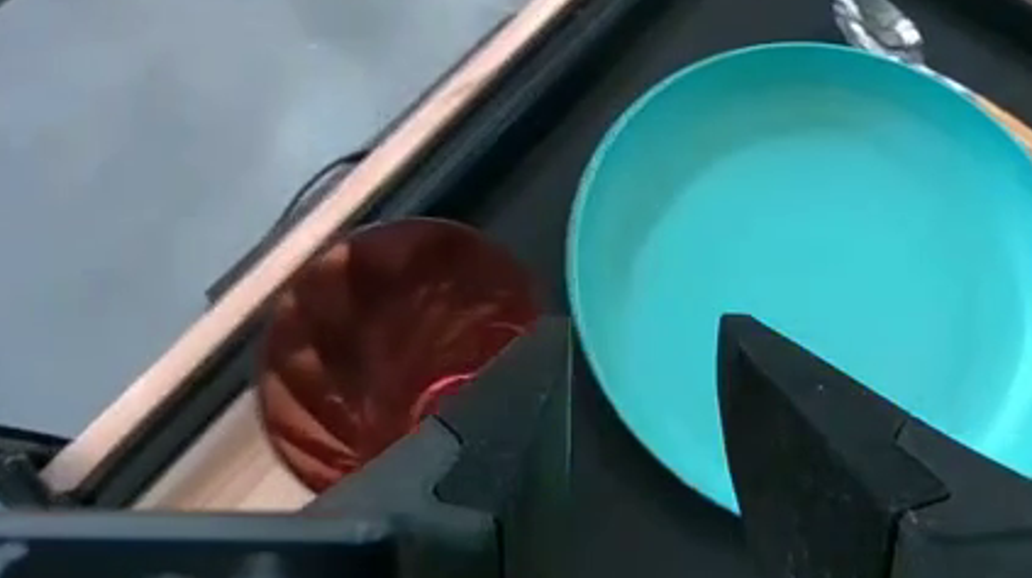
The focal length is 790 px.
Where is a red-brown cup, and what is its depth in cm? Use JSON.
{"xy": [411, 298], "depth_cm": 25.3}
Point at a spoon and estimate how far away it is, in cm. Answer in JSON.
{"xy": [877, 25], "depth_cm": 45.9}
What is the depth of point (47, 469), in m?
0.36
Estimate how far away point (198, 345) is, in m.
0.38
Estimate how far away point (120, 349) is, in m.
1.27
